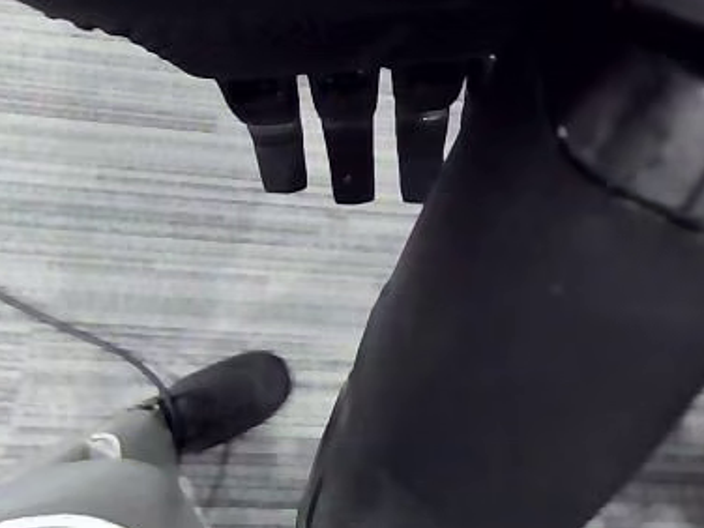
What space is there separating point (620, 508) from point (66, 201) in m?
0.68

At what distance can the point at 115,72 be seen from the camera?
650 millimetres

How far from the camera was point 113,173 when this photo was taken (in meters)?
0.63

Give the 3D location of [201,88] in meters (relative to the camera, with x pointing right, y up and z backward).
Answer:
(-0.173, 0.203, -0.653)

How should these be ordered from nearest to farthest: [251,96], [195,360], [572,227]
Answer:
[572,227] < [251,96] < [195,360]

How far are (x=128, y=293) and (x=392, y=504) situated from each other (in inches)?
22.87

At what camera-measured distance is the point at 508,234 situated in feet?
0.18

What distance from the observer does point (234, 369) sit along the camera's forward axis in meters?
0.57

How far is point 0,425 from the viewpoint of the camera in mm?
586

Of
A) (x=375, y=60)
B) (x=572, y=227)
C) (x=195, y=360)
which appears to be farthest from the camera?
(x=195, y=360)

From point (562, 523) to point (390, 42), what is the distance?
62mm

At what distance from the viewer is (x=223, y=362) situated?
0.59 m

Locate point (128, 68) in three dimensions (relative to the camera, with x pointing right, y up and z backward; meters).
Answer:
(-0.255, 0.225, -0.652)

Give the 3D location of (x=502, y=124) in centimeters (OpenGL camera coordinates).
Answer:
(1.4, 1.3, -5.2)

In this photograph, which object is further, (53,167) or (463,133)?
(53,167)

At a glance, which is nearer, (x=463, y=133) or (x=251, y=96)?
(x=463, y=133)

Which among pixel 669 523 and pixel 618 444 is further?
pixel 669 523

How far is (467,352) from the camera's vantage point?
0.201 feet

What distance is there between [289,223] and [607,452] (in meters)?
0.58

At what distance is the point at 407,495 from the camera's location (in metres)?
0.07

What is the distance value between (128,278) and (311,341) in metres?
0.20

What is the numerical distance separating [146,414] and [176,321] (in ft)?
0.32

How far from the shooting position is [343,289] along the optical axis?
0.62 metres
